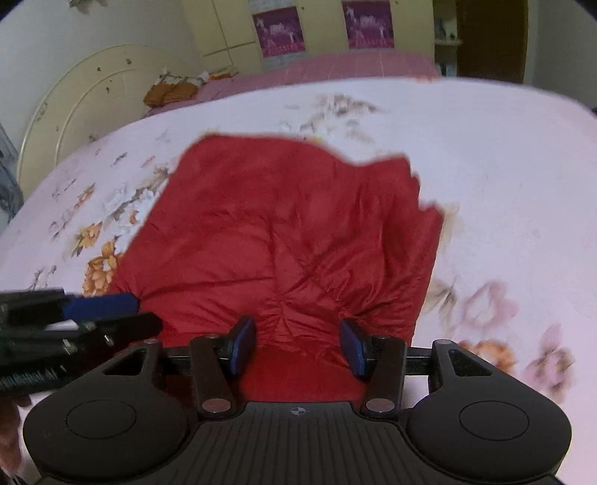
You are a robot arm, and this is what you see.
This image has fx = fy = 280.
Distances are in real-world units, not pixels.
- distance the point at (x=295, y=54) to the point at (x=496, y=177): 93in.
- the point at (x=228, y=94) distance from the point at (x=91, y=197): 56in.
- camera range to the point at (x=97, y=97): 43in.
